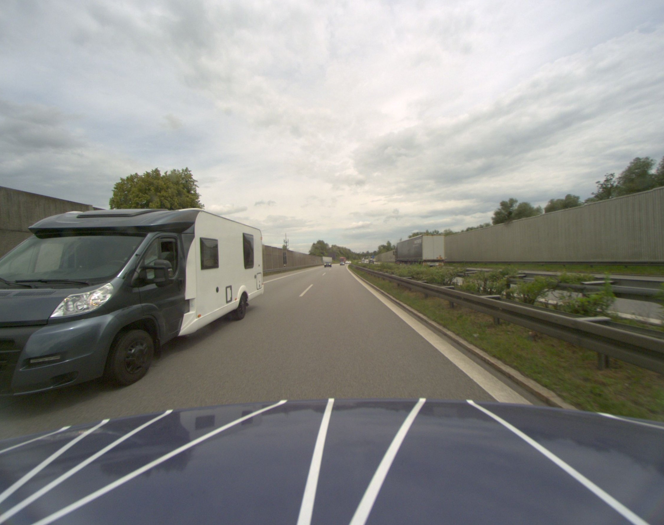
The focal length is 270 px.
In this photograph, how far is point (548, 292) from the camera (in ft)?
15.7

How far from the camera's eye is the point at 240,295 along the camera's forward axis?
25.4 feet

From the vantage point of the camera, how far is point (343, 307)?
9518mm

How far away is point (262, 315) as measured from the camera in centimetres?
836

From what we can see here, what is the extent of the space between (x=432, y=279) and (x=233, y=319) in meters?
6.56

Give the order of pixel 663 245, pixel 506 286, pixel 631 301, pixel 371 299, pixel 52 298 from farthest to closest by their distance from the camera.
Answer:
pixel 663 245, pixel 371 299, pixel 506 286, pixel 631 301, pixel 52 298

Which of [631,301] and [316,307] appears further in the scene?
[316,307]

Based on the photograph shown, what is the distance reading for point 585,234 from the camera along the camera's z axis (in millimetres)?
18805

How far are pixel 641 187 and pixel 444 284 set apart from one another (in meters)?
66.8

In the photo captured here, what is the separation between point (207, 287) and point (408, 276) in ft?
29.7

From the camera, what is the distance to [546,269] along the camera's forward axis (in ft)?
64.5

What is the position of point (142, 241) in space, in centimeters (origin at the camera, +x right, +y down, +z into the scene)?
(-285, -32, 405)

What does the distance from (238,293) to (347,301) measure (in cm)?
514

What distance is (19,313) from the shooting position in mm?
3077

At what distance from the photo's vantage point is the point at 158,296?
12.9 ft

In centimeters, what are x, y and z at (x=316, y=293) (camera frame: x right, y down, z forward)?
(-78, 157, 1387)

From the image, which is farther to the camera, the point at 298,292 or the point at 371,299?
the point at 298,292

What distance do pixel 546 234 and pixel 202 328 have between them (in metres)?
26.9

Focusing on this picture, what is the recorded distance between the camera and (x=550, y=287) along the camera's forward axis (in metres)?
4.98

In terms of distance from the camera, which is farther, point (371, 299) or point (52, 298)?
point (371, 299)

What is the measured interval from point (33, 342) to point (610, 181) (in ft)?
280

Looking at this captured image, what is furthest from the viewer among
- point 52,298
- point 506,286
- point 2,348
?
point 506,286

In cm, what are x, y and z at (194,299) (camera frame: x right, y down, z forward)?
(-248, 67, 486)
